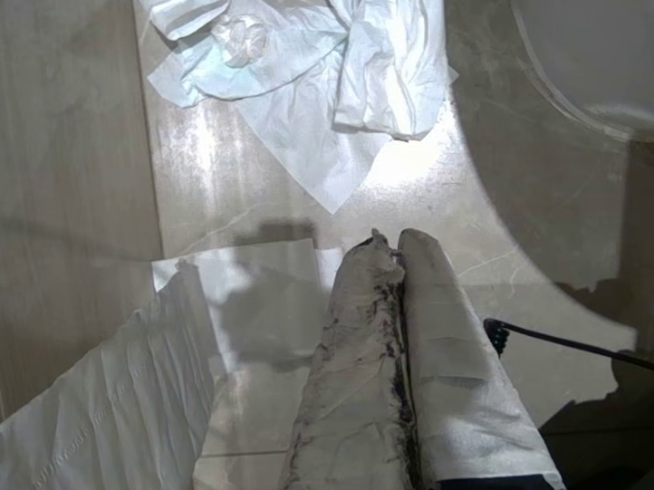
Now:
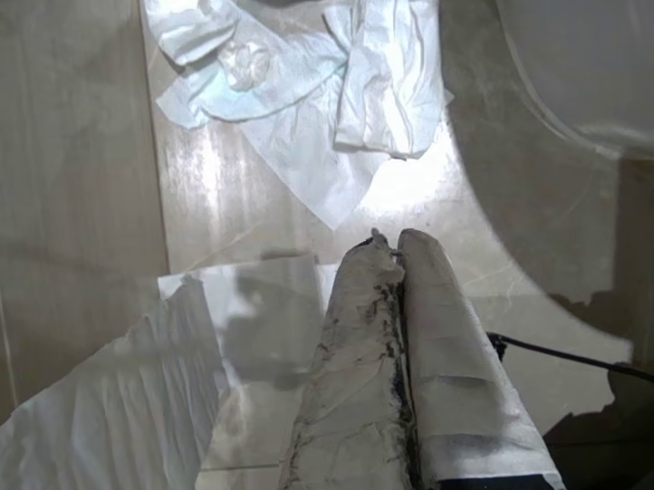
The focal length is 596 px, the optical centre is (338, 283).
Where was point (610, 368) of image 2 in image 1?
[614, 356]
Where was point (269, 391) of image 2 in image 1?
[267, 373]
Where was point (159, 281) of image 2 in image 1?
[153, 266]
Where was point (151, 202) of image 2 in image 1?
[144, 184]
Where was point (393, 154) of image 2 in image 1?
[395, 135]
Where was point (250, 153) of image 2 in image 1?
[246, 133]
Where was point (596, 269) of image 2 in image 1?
[602, 255]
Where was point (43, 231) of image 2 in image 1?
[27, 219]
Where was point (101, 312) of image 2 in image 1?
[92, 301]
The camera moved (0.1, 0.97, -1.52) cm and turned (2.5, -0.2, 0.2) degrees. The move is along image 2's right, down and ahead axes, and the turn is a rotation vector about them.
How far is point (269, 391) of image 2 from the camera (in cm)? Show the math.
Match in image 1: (267, 373)
Lens distortion: small
Corrected for the turn = (267, 373) rotated by (-2.5, 0.2, -0.2) degrees = (269, 400)
Shift in y = 400 − 391 = 9 px, too small to triangulate
Depth by eye ≈ 58.7 cm
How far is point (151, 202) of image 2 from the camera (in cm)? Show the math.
Match in image 1: (144, 184)
Lens distortion: small
Corrected for the turn = (144, 184) rotated by (-2.5, 0.2, -0.2) degrees = (147, 211)
Shift in y = 211 − 202 = 9 px, too small to triangulate
Depth by eye ≈ 53.3 cm
